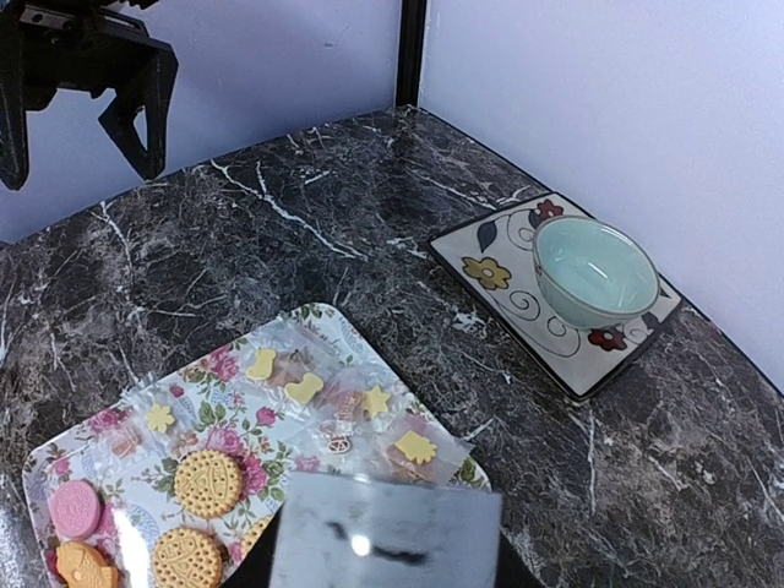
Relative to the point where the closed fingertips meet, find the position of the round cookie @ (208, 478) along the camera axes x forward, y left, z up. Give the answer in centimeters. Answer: (14.9, 11.3, -6.8)
